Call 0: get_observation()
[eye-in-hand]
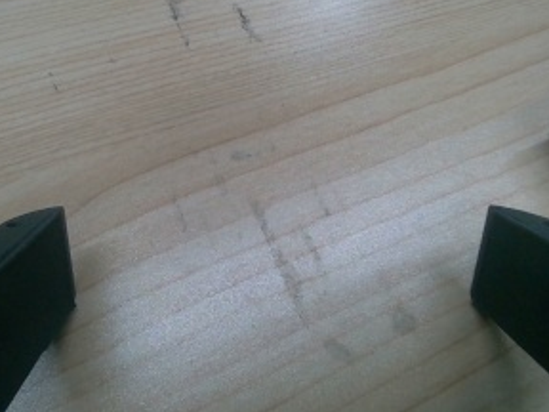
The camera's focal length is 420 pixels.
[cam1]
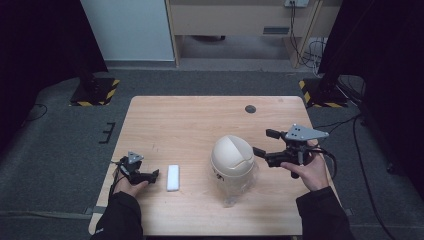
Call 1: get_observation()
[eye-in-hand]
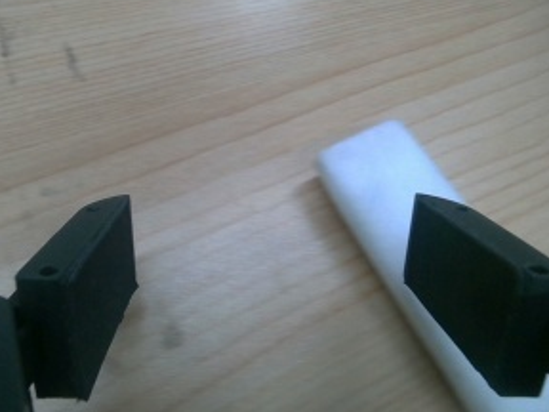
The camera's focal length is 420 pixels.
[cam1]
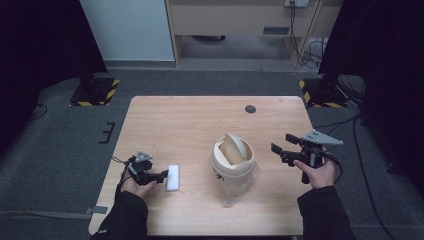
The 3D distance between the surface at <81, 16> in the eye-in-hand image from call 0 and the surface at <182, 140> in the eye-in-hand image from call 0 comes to 6 centimeters.
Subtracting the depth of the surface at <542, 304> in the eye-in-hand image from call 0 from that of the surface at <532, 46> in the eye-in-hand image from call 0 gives 6 centimeters.
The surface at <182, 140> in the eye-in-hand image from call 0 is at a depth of 11 centimeters.
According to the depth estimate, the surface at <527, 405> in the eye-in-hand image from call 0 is 9 centimeters from the camera.
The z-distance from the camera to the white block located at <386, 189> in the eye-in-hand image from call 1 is 13 centimeters.
